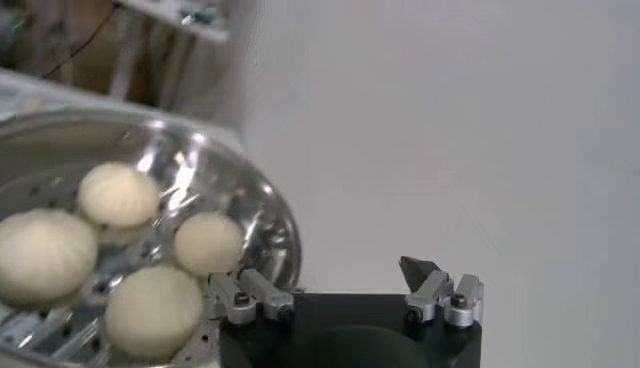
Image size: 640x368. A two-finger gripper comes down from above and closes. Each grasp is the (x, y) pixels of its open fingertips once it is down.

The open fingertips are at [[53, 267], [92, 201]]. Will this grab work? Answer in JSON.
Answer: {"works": false, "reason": "finger_hits_object"}

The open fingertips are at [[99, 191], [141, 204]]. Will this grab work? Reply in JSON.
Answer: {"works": false, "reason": "too_narrow"}

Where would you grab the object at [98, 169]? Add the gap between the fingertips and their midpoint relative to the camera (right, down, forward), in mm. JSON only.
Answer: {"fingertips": [[75, 182], [162, 212]], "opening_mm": 89, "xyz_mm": [-222, 14, 356]}

